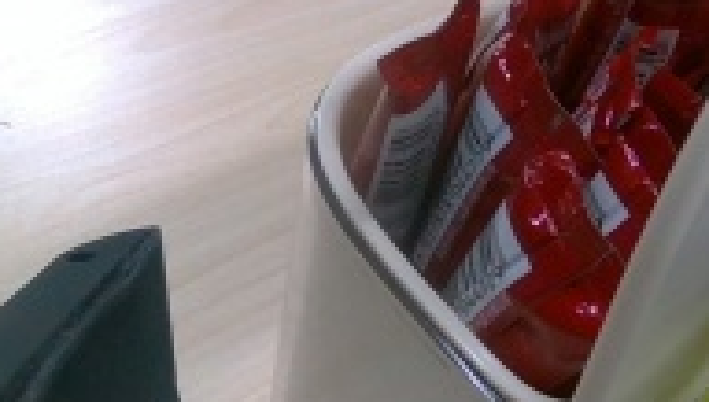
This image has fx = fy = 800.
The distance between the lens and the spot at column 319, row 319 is 5 inches.
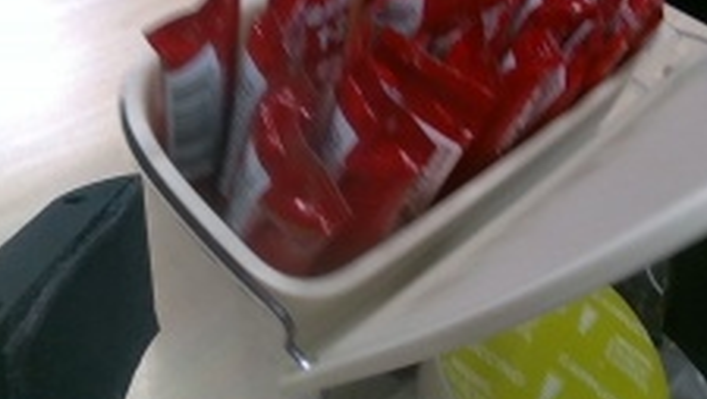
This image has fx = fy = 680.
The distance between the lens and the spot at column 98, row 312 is 3 inches.
